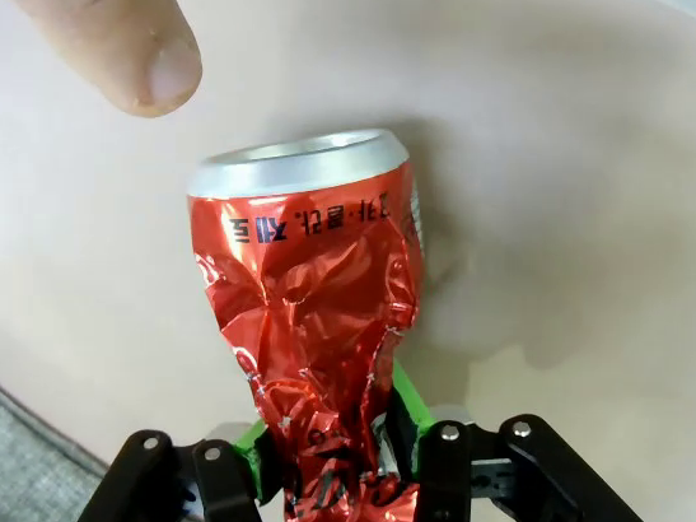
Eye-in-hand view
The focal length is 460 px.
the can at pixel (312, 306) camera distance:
10 cm
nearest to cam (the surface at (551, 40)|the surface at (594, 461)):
the surface at (551, 40)
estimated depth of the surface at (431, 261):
14 cm
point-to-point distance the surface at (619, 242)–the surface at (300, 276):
9 cm
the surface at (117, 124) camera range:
16 cm
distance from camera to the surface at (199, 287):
17 cm
